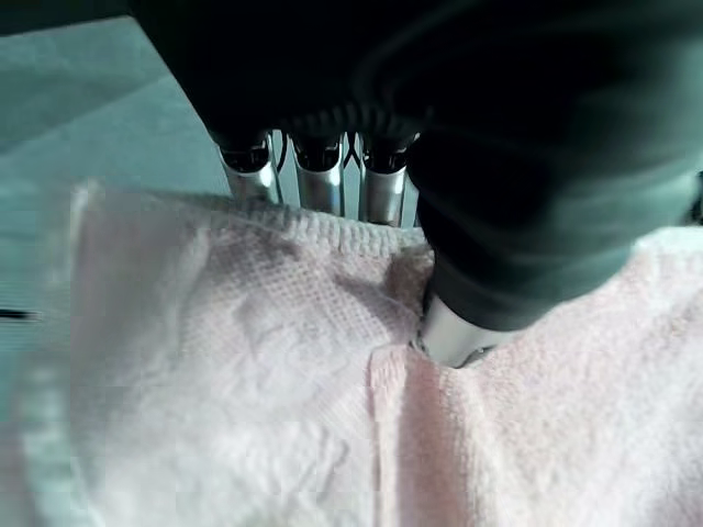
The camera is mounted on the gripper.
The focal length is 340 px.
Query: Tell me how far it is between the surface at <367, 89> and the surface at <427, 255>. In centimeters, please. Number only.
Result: 7.2
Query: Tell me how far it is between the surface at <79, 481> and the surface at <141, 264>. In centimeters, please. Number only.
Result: 11.6
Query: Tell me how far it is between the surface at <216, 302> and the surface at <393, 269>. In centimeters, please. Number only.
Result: 7.5
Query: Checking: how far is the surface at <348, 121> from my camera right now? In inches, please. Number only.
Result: 2.9
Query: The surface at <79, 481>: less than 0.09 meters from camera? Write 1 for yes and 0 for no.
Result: 0
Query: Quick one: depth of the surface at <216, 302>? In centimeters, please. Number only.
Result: 14.4
